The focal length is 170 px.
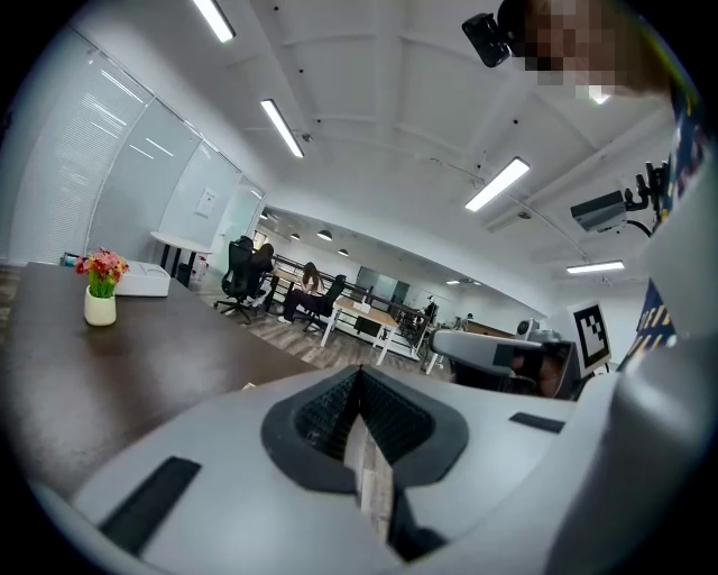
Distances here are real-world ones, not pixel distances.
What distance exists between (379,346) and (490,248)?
3.324m

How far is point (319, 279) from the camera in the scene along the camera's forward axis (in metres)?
2.801

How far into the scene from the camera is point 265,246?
2.335m

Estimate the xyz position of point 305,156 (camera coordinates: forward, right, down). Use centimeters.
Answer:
(320.3, -120.0, -289.0)

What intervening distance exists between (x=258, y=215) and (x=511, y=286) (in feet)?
20.146

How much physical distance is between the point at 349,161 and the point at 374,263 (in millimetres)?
2981

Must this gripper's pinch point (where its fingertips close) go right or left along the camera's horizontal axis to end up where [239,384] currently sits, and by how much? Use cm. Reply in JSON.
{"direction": "left", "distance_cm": 31.8}

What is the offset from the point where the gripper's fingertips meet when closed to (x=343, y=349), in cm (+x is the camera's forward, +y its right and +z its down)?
(250.3, -25.0, 99.9)

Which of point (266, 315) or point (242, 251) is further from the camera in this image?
point (266, 315)

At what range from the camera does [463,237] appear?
3279 millimetres

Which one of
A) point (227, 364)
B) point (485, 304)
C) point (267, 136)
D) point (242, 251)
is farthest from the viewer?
point (485, 304)

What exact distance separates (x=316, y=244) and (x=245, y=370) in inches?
219.85

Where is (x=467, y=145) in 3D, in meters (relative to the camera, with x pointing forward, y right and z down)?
(1.786, 1.567, -2.015)

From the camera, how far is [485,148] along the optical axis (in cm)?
167.1

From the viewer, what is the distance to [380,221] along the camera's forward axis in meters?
3.401

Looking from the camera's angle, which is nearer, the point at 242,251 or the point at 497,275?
the point at 242,251

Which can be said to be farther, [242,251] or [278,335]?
[278,335]

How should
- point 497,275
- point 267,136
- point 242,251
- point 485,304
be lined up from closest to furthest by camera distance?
1. point 242,251
2. point 267,136
3. point 497,275
4. point 485,304

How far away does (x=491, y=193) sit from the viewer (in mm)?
1638

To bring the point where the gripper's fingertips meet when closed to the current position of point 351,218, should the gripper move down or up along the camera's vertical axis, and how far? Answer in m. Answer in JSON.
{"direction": "up", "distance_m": 1.454}

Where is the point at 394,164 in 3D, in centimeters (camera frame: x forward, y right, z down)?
(280.8, 67.6, -229.5)

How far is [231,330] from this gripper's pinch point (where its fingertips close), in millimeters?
708

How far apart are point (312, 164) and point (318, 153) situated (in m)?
0.398

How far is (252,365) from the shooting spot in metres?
0.451

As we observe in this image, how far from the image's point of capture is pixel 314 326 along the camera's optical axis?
3.132 metres

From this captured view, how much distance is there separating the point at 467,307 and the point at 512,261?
210.3 centimetres

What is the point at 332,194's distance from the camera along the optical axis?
11.423ft
